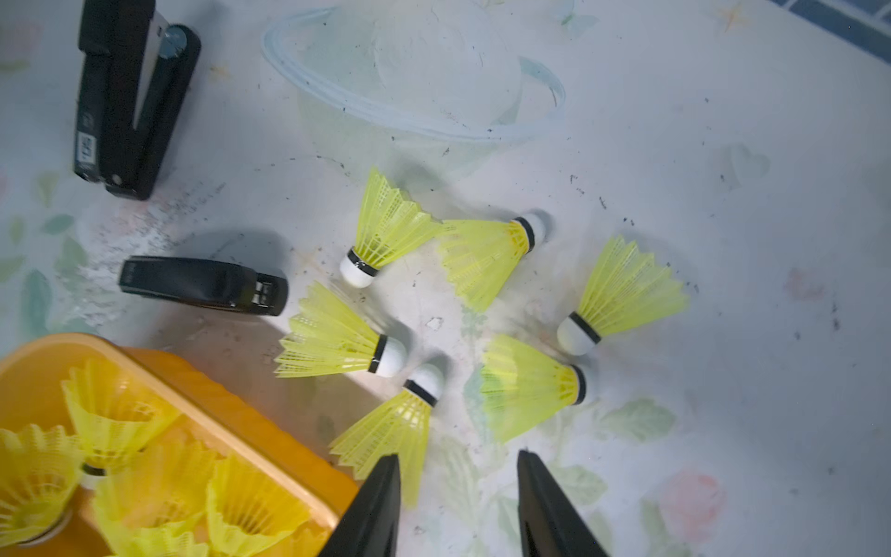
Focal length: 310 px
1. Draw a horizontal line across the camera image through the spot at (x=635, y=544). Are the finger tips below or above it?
The finger tips appear above the spot at (x=635, y=544) in the camera image.
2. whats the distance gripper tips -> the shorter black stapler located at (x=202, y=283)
Approximately 21.0 cm.
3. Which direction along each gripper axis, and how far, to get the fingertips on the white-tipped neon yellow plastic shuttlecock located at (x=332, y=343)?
Go 8.3 cm to the left, 4.5 cm down and 11.8 cm forward.
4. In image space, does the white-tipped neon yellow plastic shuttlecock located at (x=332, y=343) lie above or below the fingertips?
In the picture, the white-tipped neon yellow plastic shuttlecock located at (x=332, y=343) is above the fingertips.
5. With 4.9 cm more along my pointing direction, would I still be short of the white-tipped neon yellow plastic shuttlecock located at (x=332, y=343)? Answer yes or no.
yes
